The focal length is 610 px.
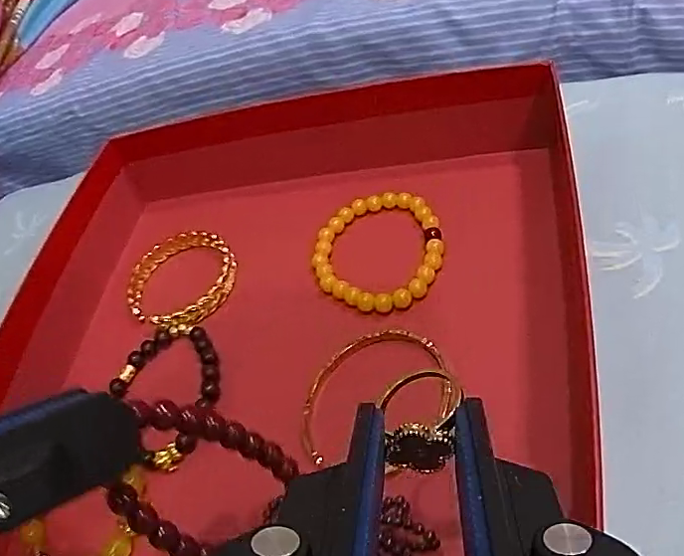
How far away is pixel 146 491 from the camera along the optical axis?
0.742ft

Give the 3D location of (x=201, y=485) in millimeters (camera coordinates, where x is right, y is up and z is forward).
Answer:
(-55, -78, 221)

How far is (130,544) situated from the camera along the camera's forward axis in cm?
21.1

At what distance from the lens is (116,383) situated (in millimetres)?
261

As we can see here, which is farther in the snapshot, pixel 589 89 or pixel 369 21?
pixel 369 21

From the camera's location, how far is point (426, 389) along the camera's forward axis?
218mm

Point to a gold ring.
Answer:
[419,445]

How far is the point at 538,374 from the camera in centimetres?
20.6

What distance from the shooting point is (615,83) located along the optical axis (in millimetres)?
298

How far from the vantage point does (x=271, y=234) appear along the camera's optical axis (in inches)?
11.76

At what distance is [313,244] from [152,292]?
8.7cm

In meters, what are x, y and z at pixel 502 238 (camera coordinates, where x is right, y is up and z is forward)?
(0.067, 0.017, 0.252)

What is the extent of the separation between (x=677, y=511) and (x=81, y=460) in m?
0.16

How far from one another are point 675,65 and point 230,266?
0.898ft

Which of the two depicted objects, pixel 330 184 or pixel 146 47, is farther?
pixel 146 47

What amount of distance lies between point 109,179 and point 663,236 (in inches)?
10.99

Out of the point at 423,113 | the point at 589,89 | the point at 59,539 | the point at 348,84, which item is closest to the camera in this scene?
the point at 59,539

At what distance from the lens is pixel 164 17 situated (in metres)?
0.46
